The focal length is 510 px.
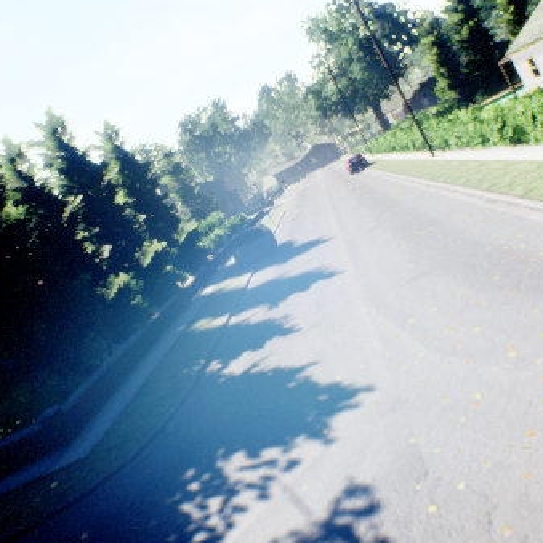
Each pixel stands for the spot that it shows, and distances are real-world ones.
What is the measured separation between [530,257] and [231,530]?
6.75m

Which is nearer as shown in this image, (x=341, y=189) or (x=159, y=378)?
(x=159, y=378)

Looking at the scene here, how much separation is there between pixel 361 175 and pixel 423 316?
38.3 metres

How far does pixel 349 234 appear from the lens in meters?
20.6

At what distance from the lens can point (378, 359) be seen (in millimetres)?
8592

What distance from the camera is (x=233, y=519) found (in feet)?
21.5

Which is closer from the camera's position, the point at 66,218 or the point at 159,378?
the point at 159,378

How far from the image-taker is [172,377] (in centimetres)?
1359

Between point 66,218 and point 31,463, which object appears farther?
point 66,218

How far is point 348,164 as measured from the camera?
5114 cm

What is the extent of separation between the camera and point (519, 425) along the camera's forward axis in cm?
553

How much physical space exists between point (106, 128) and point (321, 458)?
2654 centimetres

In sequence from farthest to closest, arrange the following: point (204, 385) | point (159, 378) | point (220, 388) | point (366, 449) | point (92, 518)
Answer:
point (159, 378)
point (204, 385)
point (220, 388)
point (92, 518)
point (366, 449)

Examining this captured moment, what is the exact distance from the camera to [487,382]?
650 cm

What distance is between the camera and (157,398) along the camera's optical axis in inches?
493

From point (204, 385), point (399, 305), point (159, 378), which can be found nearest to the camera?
point (399, 305)

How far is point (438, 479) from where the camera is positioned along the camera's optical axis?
542 cm

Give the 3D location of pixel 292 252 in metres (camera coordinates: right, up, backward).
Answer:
(0.93, 0.98, -23.85)

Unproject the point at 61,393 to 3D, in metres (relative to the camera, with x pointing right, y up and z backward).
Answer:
(-5.58, -3.15, -13.91)

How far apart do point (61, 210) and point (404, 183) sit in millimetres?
16998

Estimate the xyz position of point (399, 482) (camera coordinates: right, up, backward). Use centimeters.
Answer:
(131, -215, -566)

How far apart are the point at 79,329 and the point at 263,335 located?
6.07 meters

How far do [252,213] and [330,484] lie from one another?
70.8m
